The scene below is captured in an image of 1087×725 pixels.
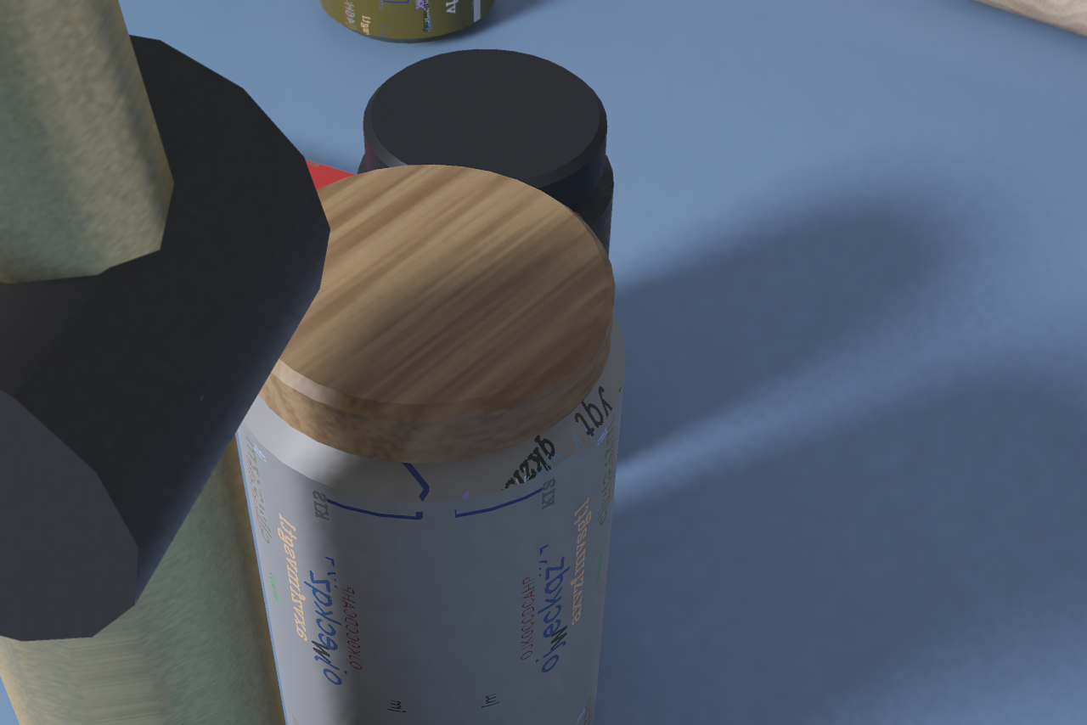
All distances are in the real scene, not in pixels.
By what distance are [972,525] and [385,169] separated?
0.22 m

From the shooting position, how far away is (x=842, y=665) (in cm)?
40.2

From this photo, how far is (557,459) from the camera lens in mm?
278

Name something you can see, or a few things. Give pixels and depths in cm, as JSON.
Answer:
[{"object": "jar", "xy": [442, 458], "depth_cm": 26.8}]

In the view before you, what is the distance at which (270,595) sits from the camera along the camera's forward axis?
325mm

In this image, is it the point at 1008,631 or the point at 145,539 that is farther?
the point at 1008,631

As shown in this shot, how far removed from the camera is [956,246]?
1.727ft

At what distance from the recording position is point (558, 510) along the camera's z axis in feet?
0.95

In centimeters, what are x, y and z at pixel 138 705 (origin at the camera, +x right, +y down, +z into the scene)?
(-6.0, 5.1, 22.5)

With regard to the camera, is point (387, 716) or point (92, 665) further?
point (387, 716)

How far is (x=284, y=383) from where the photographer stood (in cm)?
26.7

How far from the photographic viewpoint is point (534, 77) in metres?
0.39

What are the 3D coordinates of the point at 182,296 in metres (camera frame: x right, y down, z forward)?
(-0.043, -0.008, 0.182)

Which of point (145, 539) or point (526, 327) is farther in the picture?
point (526, 327)

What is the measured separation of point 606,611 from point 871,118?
0.26 meters

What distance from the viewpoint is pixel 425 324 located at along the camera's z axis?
0.903 feet

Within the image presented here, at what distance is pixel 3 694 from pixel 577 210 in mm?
192

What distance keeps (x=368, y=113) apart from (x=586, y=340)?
5.07 inches
